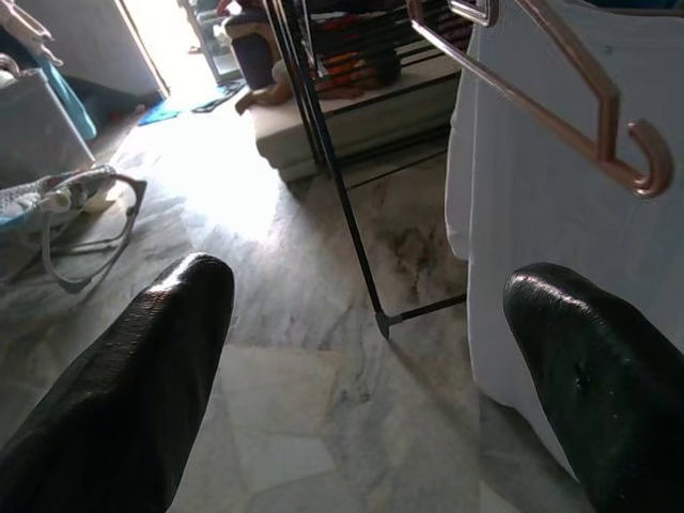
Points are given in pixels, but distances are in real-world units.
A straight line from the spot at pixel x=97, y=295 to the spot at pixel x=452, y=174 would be 49.8 inches long.
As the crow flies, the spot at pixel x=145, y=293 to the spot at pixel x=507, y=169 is 17.0 inches.
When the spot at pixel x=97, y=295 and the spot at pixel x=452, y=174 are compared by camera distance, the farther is the spot at pixel x=97, y=295.
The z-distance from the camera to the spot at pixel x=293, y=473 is 32.0 inches.
